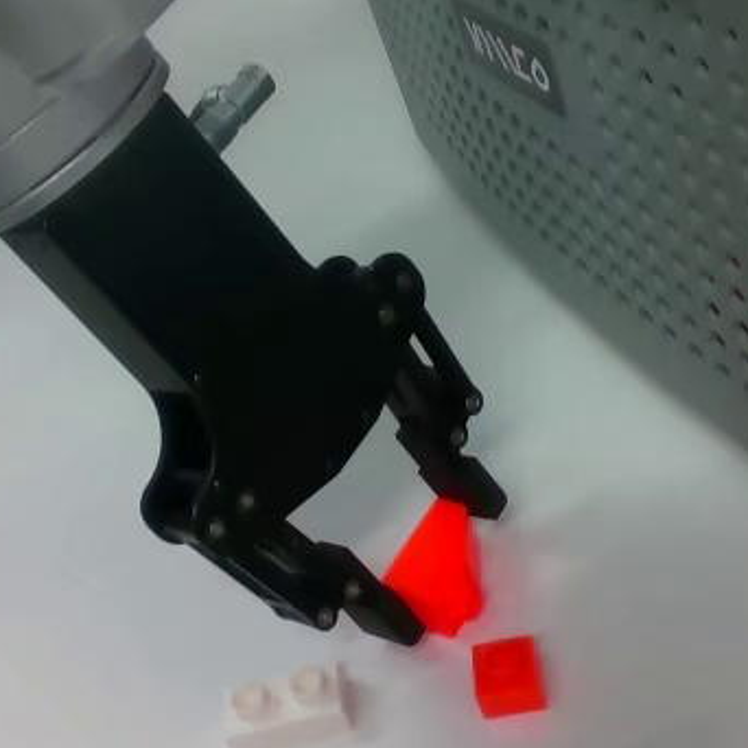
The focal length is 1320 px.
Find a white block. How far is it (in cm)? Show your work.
Pixel: (276, 716)
Endpoints: (226, 731), (348, 697)
Span in pixels = √((348 - 226)² + (731 - 697)²) = 127 px
Actual span ≈ 3.3 cm
Distance from the camera = focal length · actual span / span in pixels = 1320 · 3.3 / 127 = 34.3 cm
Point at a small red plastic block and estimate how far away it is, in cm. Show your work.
Pixel: (510, 687)
Endpoints: (501, 642), (514, 713)
Span in pixels = √((514 - 501)² + (713 - 642)²) = 72 px
Actual span ≈ 1.7 cm
Distance from the camera = focal length · actual span / span in pixels = 1320 · 1.7 / 72 = 31.2 cm
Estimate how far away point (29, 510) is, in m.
0.437
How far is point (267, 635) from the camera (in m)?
0.365
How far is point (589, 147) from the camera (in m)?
0.331
